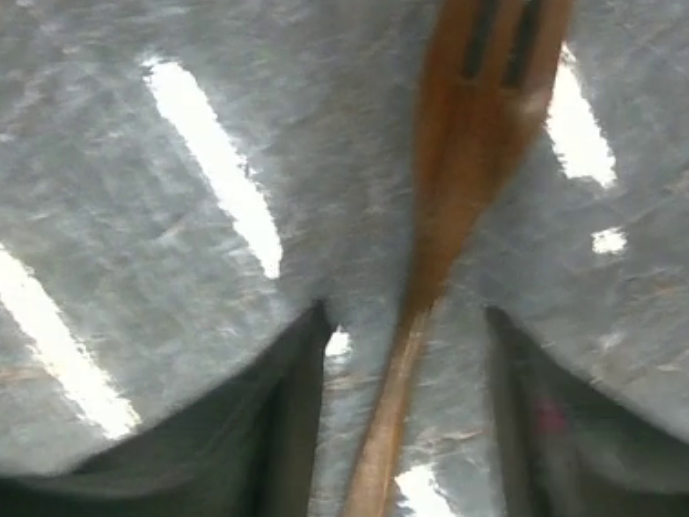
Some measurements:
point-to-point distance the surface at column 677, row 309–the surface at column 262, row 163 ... 3.6 in.
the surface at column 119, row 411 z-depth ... 6.7 in.
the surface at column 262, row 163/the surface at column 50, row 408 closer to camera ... The surface at column 262, row 163.
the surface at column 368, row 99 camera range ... 5.2 in.
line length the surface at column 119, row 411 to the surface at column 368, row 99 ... 3.6 in.
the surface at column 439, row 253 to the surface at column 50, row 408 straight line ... 3.8 in.
